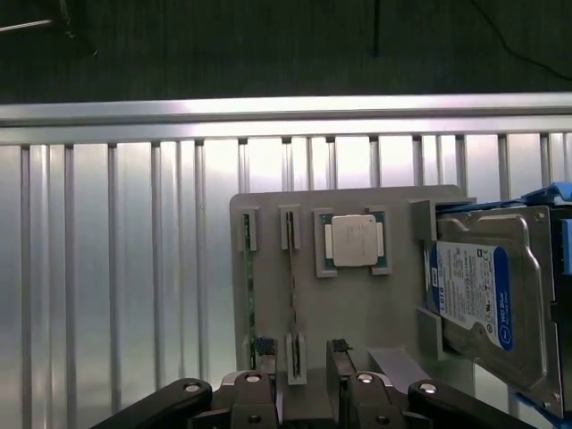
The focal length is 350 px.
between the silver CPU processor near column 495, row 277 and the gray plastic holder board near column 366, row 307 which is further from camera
The gray plastic holder board.
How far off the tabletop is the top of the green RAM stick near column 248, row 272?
3.0 centimeters.
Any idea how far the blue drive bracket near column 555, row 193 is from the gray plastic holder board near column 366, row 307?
17.9 centimeters.
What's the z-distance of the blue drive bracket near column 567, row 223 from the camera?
15.9 centimeters.
